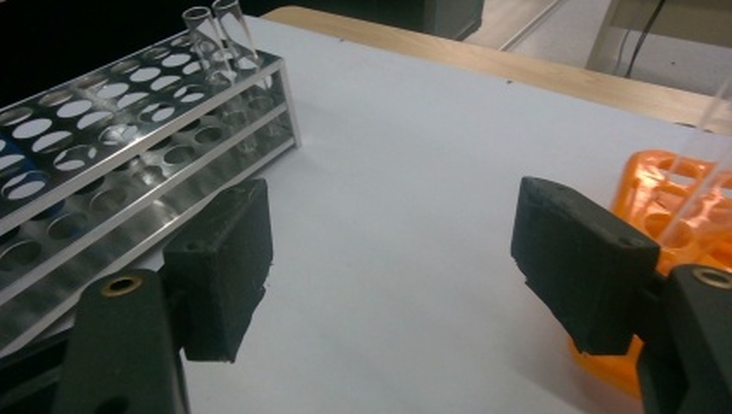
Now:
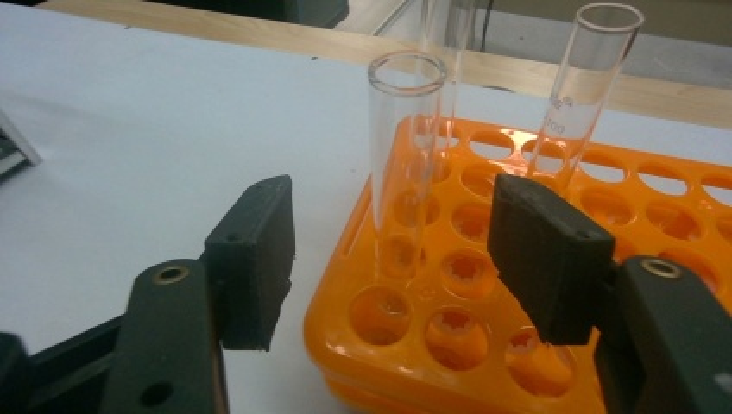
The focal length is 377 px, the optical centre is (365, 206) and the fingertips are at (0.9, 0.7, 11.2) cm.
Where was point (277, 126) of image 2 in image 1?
[485, 140]
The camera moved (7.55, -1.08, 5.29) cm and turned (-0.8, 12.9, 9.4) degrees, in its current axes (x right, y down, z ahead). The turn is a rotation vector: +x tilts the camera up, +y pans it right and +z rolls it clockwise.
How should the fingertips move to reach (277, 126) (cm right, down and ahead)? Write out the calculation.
Same point in image 1: (485, 140)
Lens distortion: small
Without the rotation = (485, 140) rotated by (0.8, -12.9, -9.4) degrees = (385, 126)
Disparity in x = 385 - 277 = 108 px
Pixels from centre = 385 - 365 = 20 px
Depth = (focal length × move right - pixels from centre × move ahead) / disparity = (377 × 7.55 - 20 × 5.29) / 108 = (2846.35 - 105.8) / 108 = 2740.55 / 108 = 25.4 cm
Right of the camera = (x - centre x) × depth / focal length = (277 - 365) × 25.4 / 377 = -5.9 cm
Down from the camera = (y - centre y) × depth / focal length = (126 - 206) × 25.4 / 377 = -5.4 cm
Offset = (right, down, depth) - fingertips = (-5.9, -5.4, 25.4) - (0.9, 0.7, 11.2) = (-6.8, -6.1, 14.2) cm
Is that point where the fingertips would close? no
